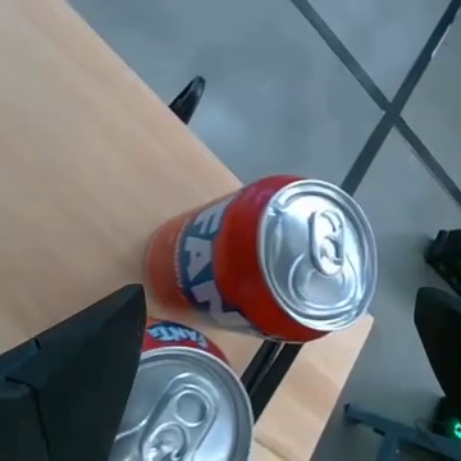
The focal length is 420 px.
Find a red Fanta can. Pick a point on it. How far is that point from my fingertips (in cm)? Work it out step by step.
Where the fingertips would meet: pixel (293, 301), depth ≈ 10.9 cm
Red Fanta can: pixel (263, 258), depth ≈ 13.6 cm
Ahead = object depth - fingertip depth = 13.6 - 10.9 = 2.7 cm
Right of the fingertips ≈ -0.7 cm
Down from the fingertips ≈ -1.0 cm
Total distance = sqrt(ahead^2 + right^2 + down^2) = sqrt(2.7^2 + (-0.7)^2 + (-1.0)^2) = 3.0 cm
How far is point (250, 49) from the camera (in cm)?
152.8
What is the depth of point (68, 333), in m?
0.076
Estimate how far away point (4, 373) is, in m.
0.061
